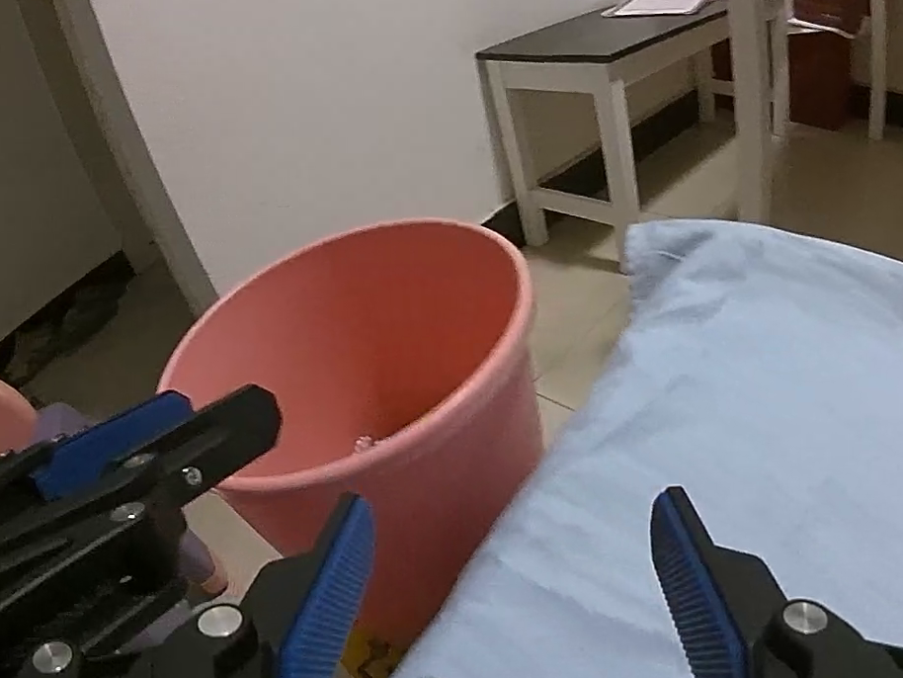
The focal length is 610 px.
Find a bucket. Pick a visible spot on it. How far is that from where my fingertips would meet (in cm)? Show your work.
Where the fingertips would meet: at (522, 517), depth: about 12.9 cm
Bucket: at (363, 362), depth: about 44.1 cm
Ahead = object depth - fingertip depth = 44.1 - 12.9 = 31.2 cm
Right of the fingertips: about -11.5 cm
Down from the fingertips: about -2.7 cm
Total distance = sqrt(ahead^2 + right^2 + down^2) = sqrt(31.2^2 + (-11.5)^2 + (-2.7)^2) = 33.4 cm
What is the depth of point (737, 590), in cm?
8.4
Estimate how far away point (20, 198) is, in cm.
140.9
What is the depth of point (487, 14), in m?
1.070
